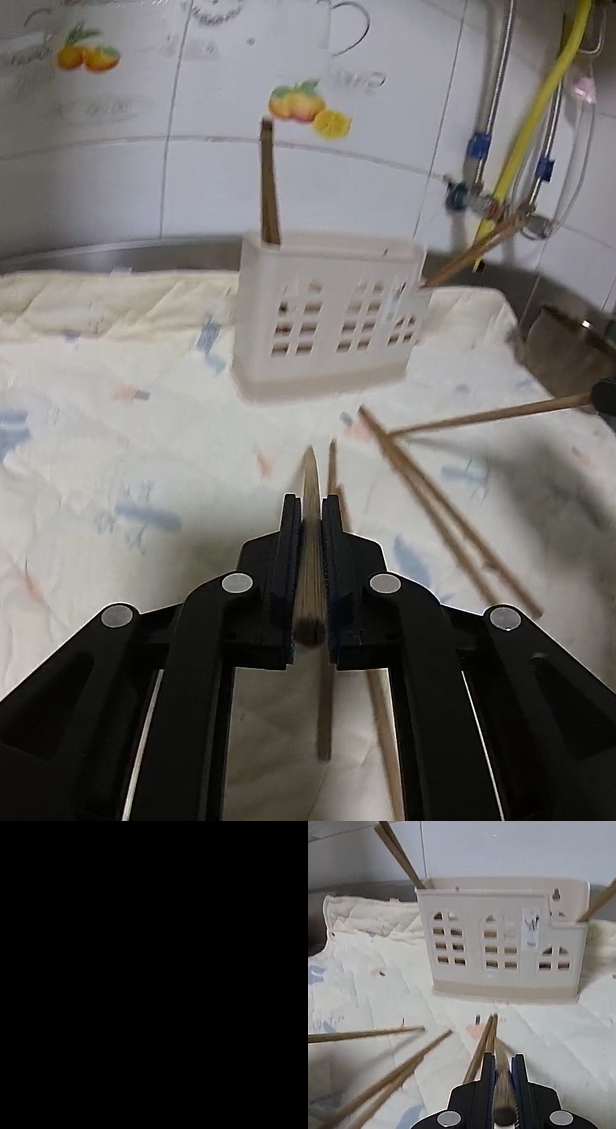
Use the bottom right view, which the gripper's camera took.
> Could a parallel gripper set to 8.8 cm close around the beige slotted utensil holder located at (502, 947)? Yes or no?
No.
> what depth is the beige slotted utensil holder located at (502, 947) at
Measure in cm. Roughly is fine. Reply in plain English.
That's 33 cm.
